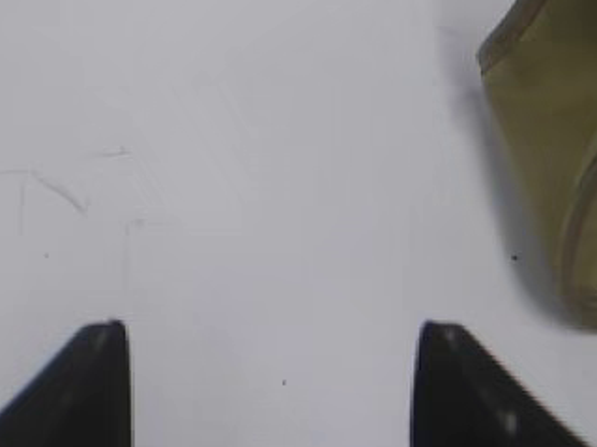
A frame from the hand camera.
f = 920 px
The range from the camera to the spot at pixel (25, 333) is 385 mm.
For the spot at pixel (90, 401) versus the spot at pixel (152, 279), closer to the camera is the spot at pixel (90, 401).
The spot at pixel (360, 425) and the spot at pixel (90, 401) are 286 mm apart.
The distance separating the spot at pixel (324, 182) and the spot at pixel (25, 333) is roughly 156 mm.
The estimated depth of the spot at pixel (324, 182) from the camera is 447 mm.
